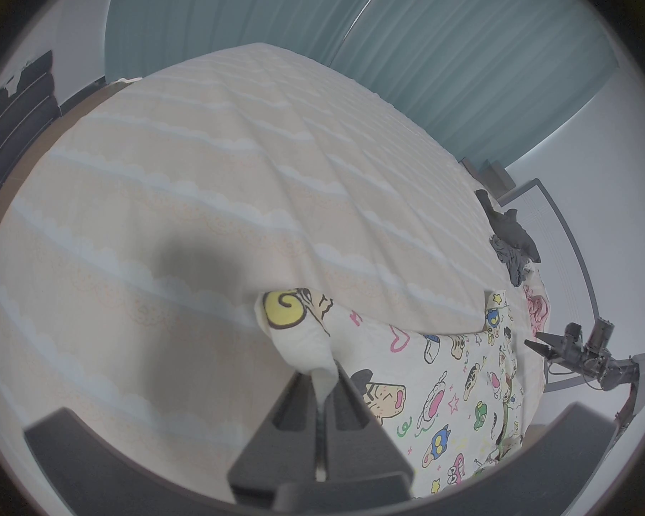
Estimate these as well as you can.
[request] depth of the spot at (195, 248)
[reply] 11.4 cm from the camera.
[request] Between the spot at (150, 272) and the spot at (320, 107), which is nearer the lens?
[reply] The spot at (150, 272), I think.
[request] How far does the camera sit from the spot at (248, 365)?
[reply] 10.0 cm or so.
